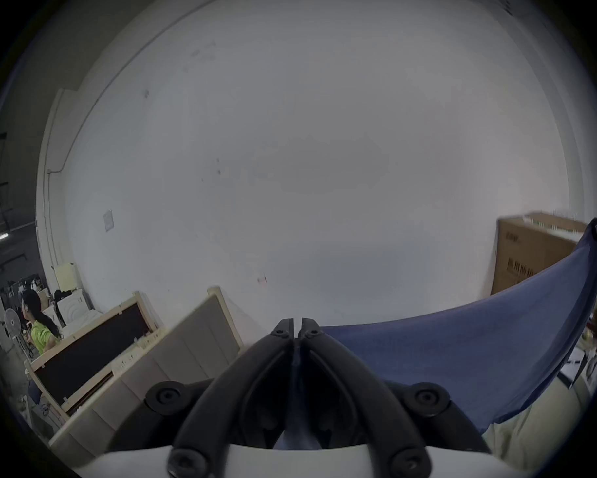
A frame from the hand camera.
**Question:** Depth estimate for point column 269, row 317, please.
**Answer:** I'd say 88.6 centimetres.

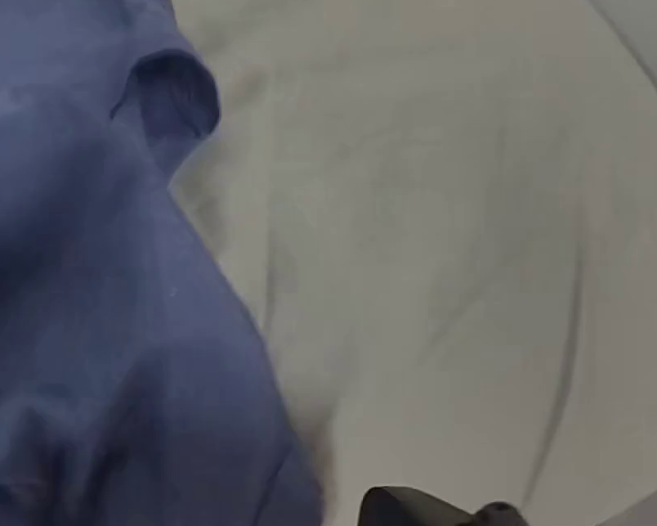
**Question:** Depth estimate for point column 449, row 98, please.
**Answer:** I'd say 21.4 centimetres.

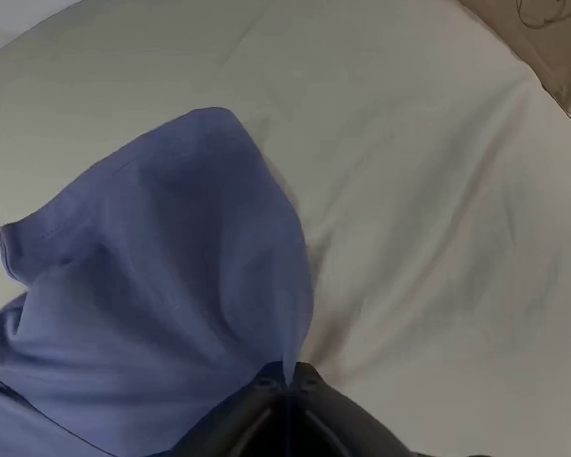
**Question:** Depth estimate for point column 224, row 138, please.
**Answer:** I'd say 14.8 centimetres.

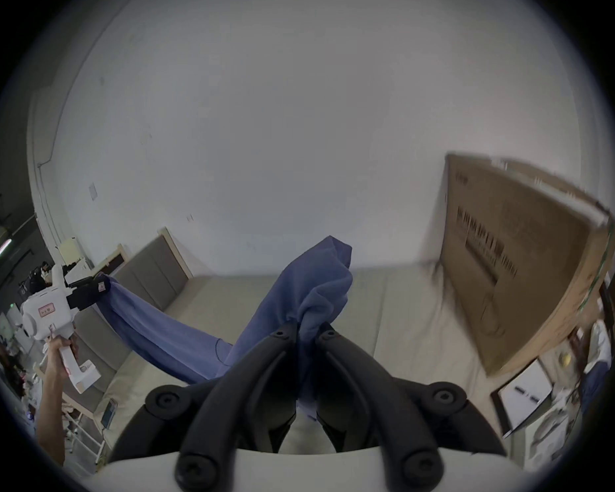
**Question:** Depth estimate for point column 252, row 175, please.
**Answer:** I'd say 73.0 centimetres.

